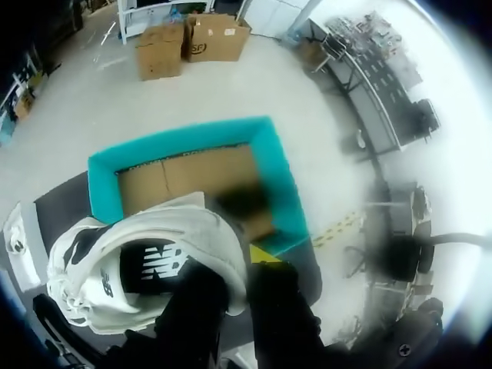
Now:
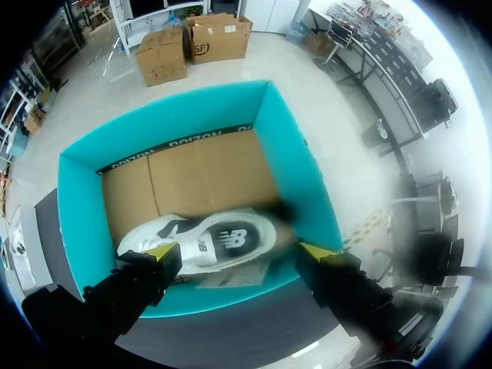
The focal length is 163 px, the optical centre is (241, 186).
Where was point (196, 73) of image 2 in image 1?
[190, 71]
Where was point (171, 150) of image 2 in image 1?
[182, 158]
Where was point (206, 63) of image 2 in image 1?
[201, 62]
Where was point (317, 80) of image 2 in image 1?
[304, 87]
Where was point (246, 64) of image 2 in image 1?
[239, 67]
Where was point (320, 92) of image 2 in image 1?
[305, 100]
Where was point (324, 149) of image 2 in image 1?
[303, 154]
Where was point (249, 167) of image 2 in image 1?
[243, 176]
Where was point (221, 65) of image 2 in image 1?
[214, 66]
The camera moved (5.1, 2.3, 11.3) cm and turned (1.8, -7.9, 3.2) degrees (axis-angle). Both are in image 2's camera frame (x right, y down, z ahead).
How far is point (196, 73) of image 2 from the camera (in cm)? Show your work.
Match in image 1: (190, 71)
Lens distortion: too large to triangulate
Depth by eye ≈ 132.0 cm
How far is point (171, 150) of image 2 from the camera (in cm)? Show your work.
Match in image 1: (182, 158)
Lens distortion: too large to triangulate
Depth by eye ≈ 33.1 cm
